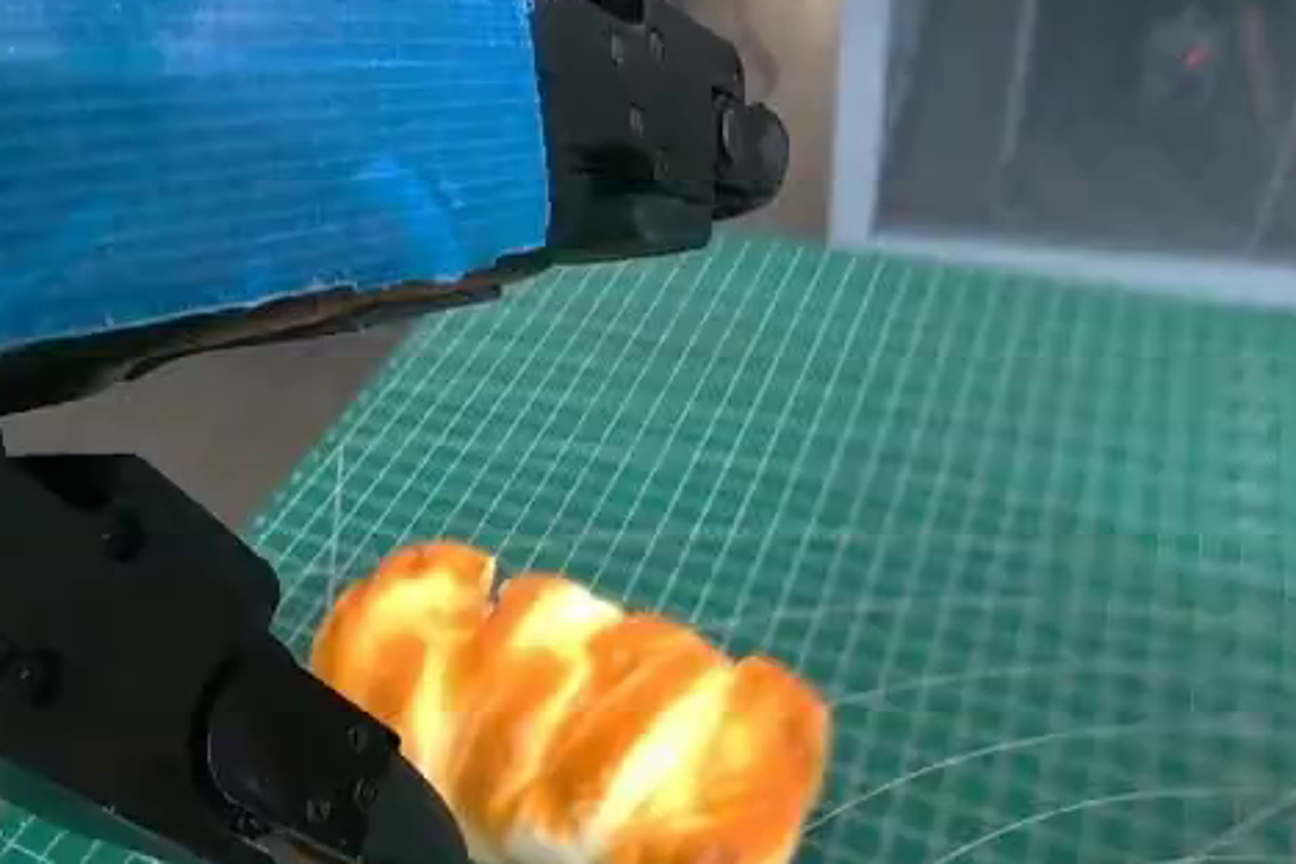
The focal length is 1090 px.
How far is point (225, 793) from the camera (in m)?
0.087
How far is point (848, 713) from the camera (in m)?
0.245
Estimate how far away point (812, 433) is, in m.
0.312
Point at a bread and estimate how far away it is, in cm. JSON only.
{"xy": [632, 771], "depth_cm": 19.7}
